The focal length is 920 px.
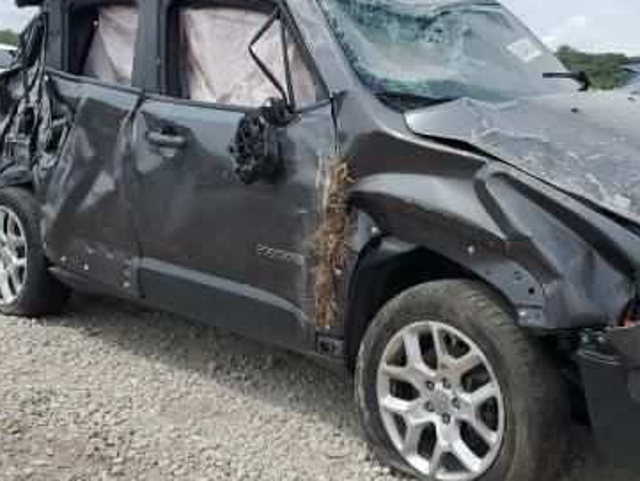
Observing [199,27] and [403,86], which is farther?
[199,27]

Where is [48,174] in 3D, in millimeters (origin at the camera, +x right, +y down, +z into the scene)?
(-1402, -340, 4813)

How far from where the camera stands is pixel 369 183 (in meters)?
3.39

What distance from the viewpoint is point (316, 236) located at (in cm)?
353

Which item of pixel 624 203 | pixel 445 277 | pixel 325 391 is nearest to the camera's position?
pixel 624 203

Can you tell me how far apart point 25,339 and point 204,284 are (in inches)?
54.8

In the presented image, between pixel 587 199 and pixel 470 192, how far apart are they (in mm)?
399

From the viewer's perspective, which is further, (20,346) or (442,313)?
(20,346)

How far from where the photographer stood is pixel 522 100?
3.76 m

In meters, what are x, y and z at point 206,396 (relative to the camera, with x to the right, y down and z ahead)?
(-0.52, 0.71, 4.22)

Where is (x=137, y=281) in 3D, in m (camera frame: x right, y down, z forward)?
(-0.86, 0.19, 4.36)

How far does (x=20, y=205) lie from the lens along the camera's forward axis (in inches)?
198

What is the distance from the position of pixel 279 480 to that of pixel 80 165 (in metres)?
1.99

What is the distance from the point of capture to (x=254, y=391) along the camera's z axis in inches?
169

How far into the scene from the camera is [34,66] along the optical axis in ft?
17.1

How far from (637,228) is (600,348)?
40cm

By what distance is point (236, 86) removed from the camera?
13.5 feet

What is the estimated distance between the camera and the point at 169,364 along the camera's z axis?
15.1 ft

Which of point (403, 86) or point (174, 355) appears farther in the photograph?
point (174, 355)

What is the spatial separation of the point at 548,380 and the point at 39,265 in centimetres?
304

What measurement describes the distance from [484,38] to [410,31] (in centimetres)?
48

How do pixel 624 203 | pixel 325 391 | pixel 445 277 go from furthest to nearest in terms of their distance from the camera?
pixel 325 391
pixel 445 277
pixel 624 203

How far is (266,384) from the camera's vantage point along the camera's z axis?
437 centimetres
